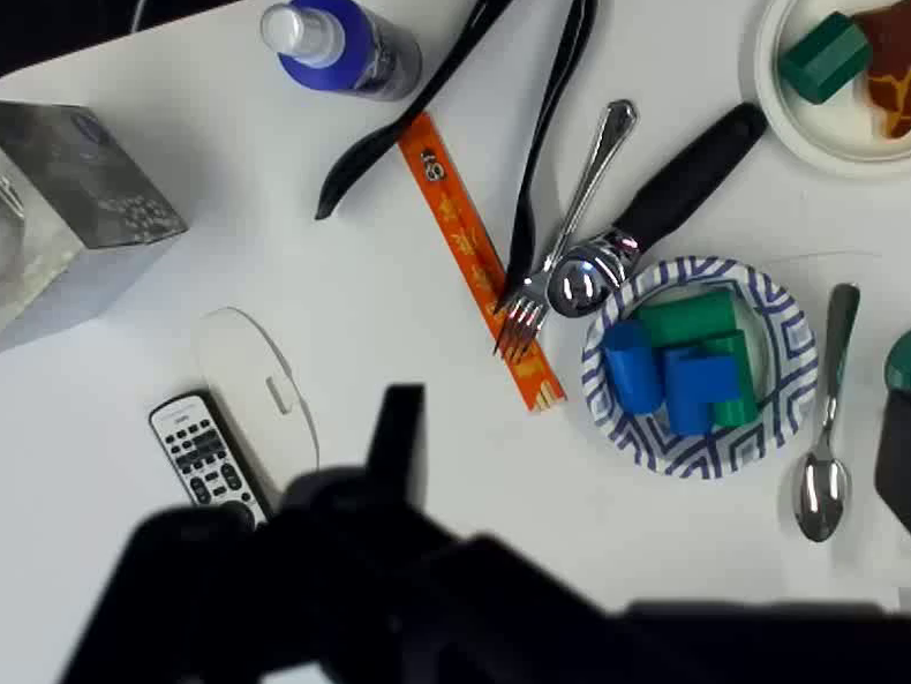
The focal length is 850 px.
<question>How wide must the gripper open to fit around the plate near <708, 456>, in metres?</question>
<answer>0.150</answer>
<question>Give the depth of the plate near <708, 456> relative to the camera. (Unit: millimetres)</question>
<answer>561</answer>
